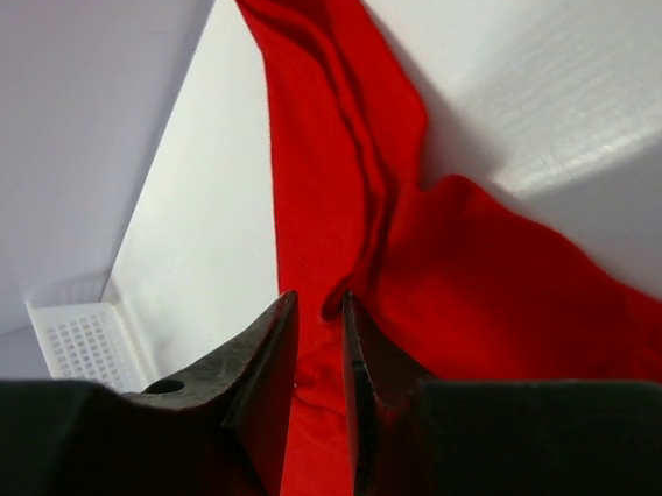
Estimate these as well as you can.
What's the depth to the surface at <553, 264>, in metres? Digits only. 0.117
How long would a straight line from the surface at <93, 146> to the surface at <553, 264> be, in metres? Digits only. 0.305
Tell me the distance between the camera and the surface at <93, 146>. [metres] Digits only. 0.314
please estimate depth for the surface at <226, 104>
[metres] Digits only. 0.236
